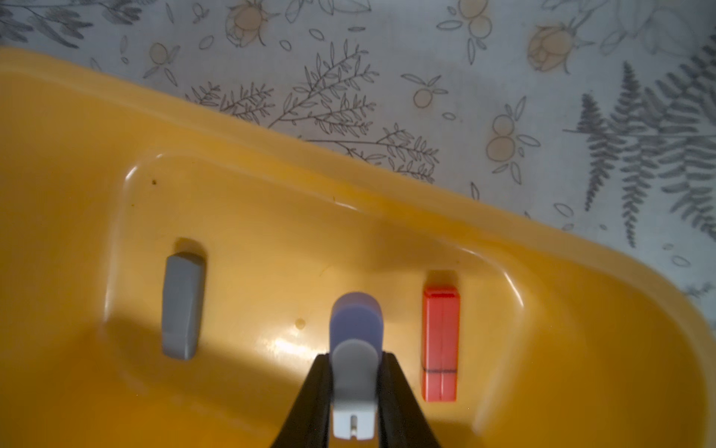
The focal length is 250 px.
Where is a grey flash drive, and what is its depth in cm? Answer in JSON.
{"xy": [183, 306], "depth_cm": 13.2}
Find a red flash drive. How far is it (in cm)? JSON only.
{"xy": [442, 345], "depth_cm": 12.3}
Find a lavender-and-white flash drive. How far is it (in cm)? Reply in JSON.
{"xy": [355, 314], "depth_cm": 8.4}
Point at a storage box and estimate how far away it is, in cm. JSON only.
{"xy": [77, 116], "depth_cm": 9.3}
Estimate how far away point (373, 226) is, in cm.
12.5
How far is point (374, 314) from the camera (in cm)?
8.4
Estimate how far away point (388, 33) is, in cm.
11.6
